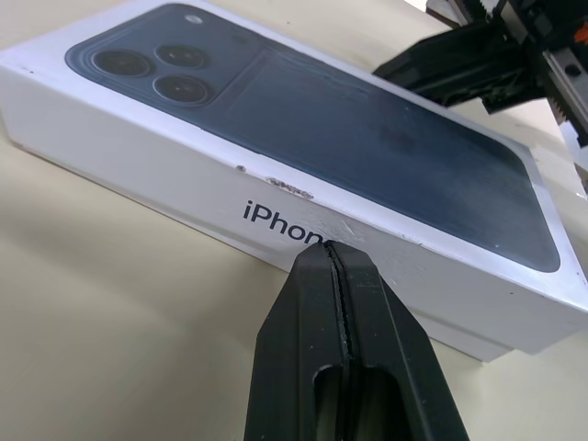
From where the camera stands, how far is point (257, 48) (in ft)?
0.490

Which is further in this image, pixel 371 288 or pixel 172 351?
pixel 172 351

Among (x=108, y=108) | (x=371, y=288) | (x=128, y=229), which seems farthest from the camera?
(x=128, y=229)

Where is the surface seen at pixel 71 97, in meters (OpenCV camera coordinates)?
(-0.060, -0.033, 0.095)

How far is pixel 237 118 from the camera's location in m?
0.108

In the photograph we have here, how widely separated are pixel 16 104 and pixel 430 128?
0.479 feet

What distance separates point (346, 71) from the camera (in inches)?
6.37

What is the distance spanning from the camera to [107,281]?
106mm

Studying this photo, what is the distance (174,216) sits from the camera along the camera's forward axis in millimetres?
120

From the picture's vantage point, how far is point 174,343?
101mm

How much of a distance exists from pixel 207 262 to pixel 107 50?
7.4 centimetres

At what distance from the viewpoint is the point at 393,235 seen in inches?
3.78

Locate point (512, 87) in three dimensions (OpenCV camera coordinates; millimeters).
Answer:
(109, -67, 179)

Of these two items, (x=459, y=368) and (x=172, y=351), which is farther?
(x=459, y=368)

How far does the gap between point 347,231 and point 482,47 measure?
13.0 centimetres

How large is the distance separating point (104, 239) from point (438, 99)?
16.4 centimetres

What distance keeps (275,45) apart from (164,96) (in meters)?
0.071

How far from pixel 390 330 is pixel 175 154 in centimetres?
7.1

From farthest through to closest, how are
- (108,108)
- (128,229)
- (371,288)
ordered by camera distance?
(128,229) → (108,108) → (371,288)

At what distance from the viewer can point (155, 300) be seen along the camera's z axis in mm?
107

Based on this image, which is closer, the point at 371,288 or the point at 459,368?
the point at 371,288

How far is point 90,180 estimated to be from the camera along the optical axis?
12.3 cm

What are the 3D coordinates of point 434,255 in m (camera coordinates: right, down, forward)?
(0.037, 0.009, 0.097)
